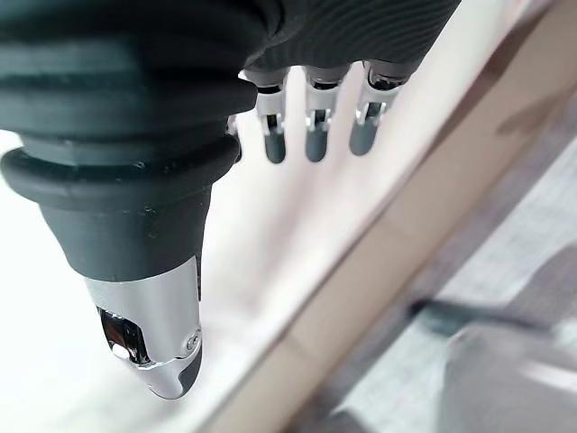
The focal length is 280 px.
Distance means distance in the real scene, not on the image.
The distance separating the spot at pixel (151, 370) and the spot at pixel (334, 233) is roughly 278 mm.
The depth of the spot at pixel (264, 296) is 335 mm.
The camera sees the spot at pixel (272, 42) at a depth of 80 mm.
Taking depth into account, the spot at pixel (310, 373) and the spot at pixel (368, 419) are 243 mm apart.
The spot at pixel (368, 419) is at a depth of 527 mm.
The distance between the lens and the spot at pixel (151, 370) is 71 mm.
